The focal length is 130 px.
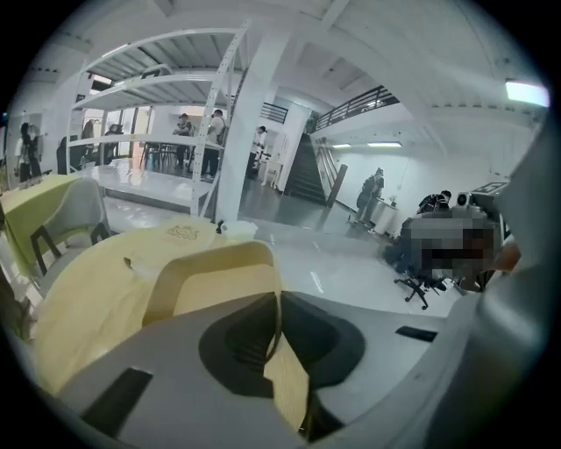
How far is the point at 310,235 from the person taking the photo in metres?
1.895

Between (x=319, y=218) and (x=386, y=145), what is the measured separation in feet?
10.221

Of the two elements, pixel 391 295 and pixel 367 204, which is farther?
pixel 367 204

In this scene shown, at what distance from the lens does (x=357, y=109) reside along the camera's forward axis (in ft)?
10.769

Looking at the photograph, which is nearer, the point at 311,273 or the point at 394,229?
the point at 311,273

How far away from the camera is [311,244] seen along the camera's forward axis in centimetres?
196.8

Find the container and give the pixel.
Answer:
[207,285]

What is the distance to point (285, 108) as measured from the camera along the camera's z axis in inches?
227.61

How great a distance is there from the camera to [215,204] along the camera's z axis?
1390mm

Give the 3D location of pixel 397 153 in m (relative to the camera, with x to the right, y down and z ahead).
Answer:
(3.463, -2.095, 2.949)

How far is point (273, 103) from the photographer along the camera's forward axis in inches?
222.26

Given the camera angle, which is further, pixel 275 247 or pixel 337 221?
pixel 337 221

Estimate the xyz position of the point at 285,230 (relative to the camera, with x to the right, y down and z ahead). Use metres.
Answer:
(0.039, 0.094, 1.795)

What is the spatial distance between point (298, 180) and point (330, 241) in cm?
272.6

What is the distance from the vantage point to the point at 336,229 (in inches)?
87.56

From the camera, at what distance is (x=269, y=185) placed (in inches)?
161.28

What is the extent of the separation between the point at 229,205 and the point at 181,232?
3.673ft

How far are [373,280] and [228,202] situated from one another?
7.357 ft
